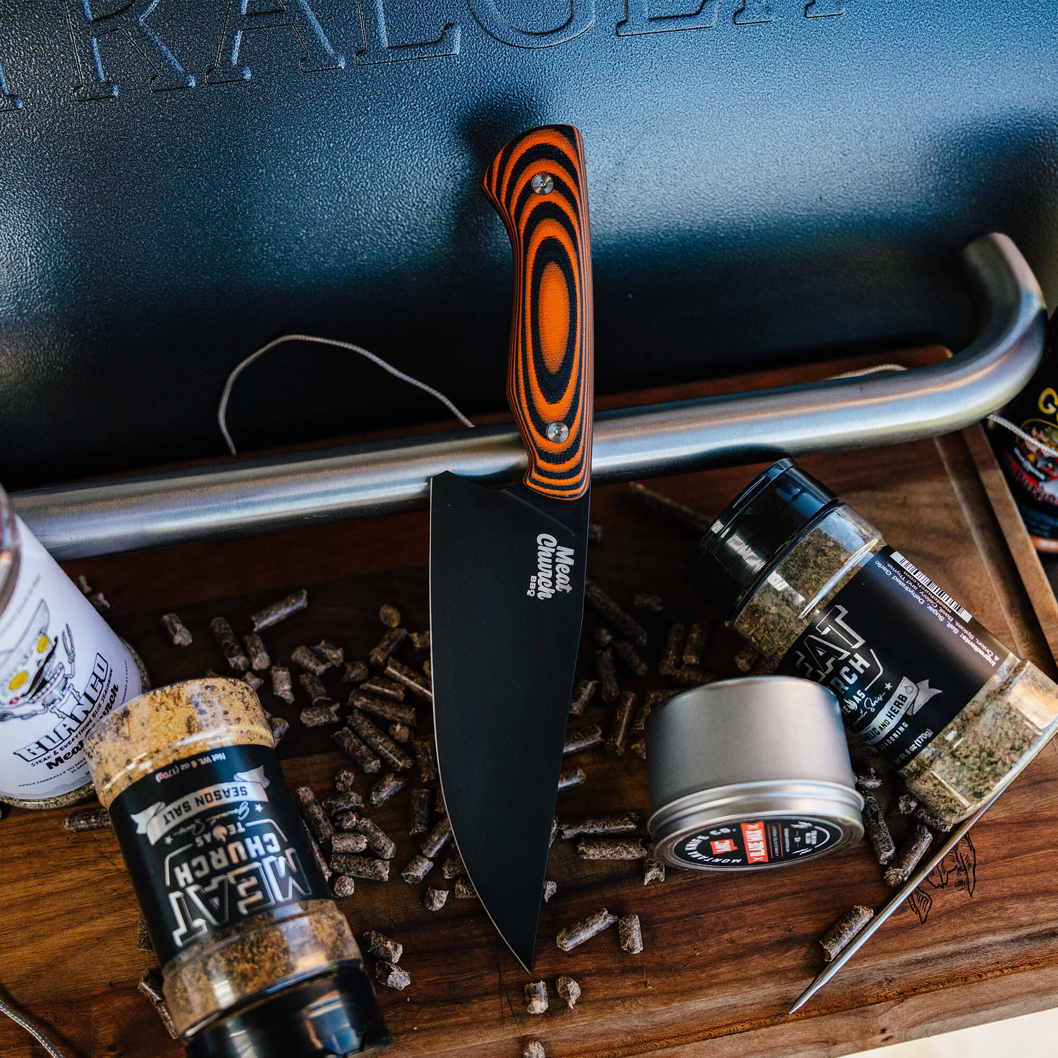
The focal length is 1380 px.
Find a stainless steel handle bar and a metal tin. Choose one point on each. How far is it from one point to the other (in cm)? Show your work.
Stainless steel handle bar: at (611, 449), depth ≈ 54.7 cm
Metal tin: at (750, 775), depth ≈ 47.5 cm
Offset across the image ≈ 12.4 cm
Depth offset = 54.7 − 47.5 = 7.2 cm
Total distance = √(offset across the image² + depth offset²) = √(12.4² + 7.2²) = 14.3 cm
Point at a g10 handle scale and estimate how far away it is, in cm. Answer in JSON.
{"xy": [550, 302], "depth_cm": 51.6}
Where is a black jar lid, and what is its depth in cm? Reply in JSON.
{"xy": [755, 531], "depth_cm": 50.6}
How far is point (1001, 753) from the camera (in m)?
0.49
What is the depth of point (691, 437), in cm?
55.2
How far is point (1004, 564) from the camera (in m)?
0.57
